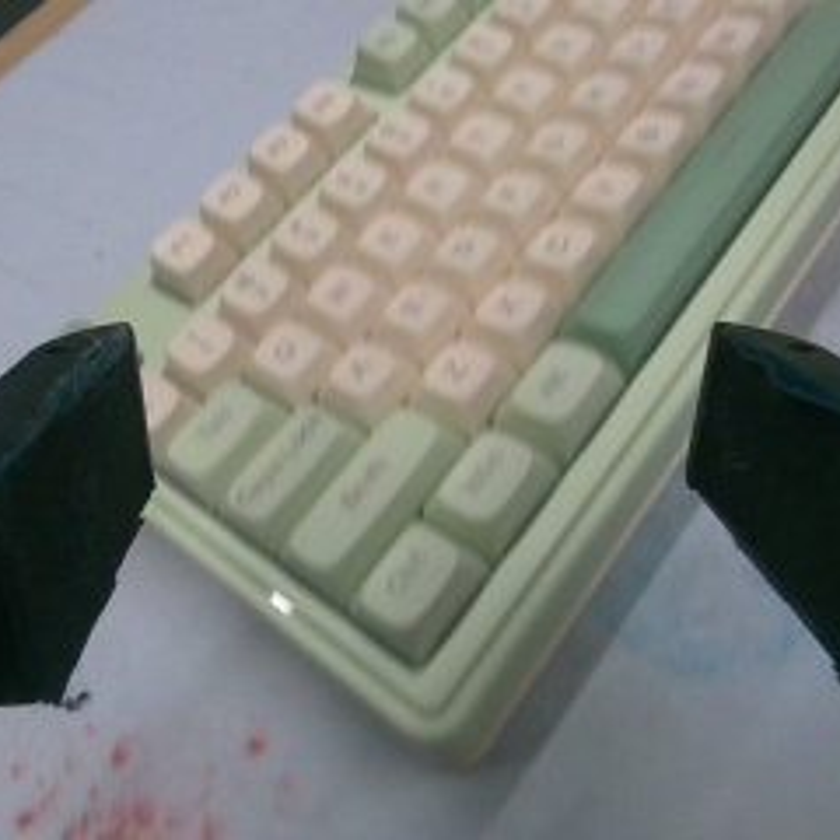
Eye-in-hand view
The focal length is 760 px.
(1) Length of the straight line joining the green space bar at pixel (656, 271) and the keyboard at pixel (428, 295) in mm? A rough figure will do.
Solution: 48
(2) What's the Ctrl key at pixel (421, 586)'s width in mm? A rough figure will do.
Solution: 17
(3) Quick one: depth of the green space bar in mm? A rough figure will do.
Solution: 156
(4) Which one is more in the foreground, the keyboard or the Ctrl key at pixel (421, 586)?
Solution: Ctrl key
